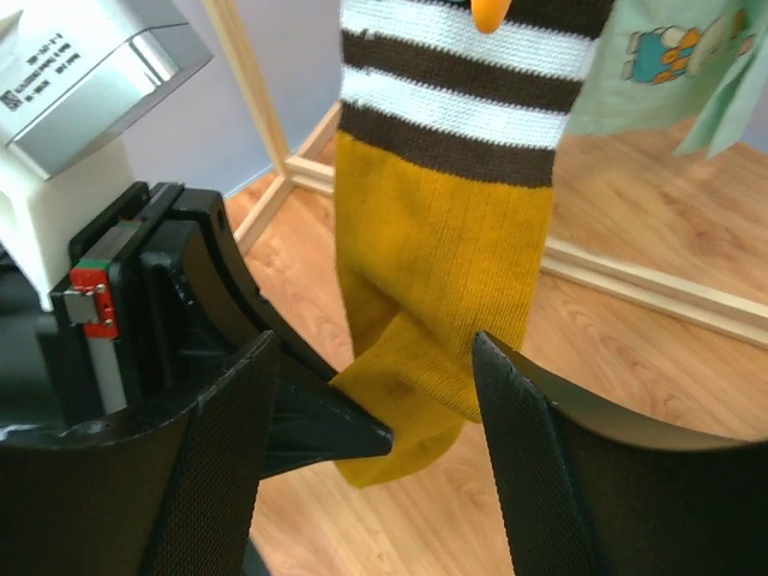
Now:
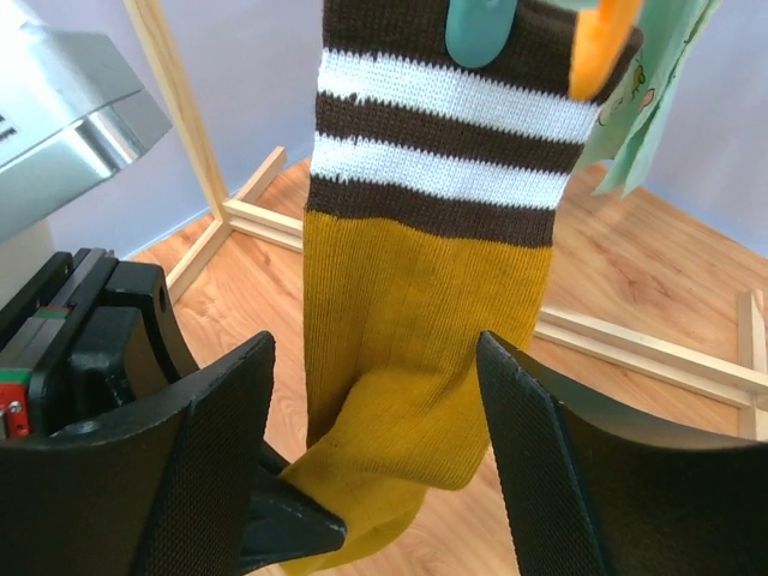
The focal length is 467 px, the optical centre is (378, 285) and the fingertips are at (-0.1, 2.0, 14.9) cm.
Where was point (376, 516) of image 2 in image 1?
[421, 429]
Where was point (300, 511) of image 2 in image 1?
[348, 414]
